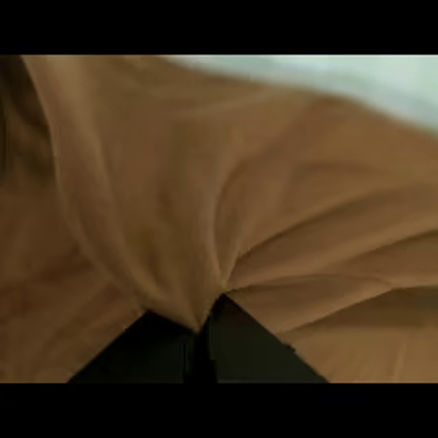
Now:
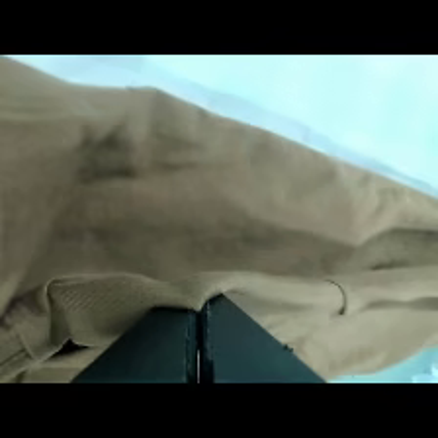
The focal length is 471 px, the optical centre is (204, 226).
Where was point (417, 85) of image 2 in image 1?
out of view
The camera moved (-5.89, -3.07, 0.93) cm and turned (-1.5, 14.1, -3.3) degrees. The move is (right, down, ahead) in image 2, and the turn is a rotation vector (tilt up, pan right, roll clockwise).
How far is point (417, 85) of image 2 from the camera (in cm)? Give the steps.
Match in image 1: out of view, so can't triangulate
Estimated depth ≈ 34.8 cm
